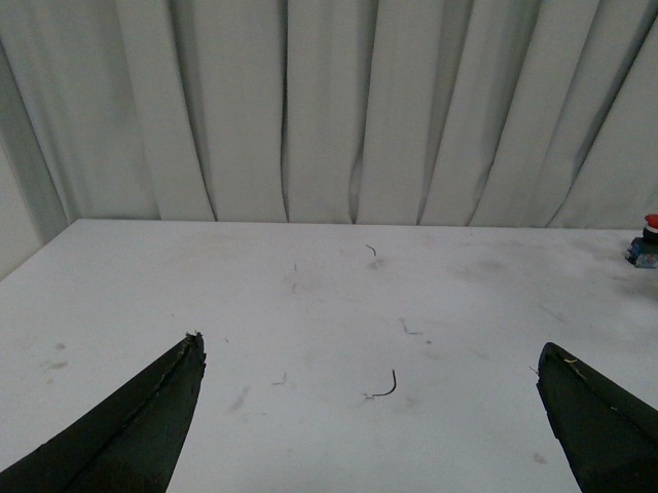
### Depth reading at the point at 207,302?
Roughly 519 mm.

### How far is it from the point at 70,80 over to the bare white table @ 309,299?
My estimate is 444 mm.

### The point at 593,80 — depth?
561 mm, roughly.

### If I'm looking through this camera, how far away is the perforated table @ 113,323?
I don't see the perforated table anywhere in the frame.

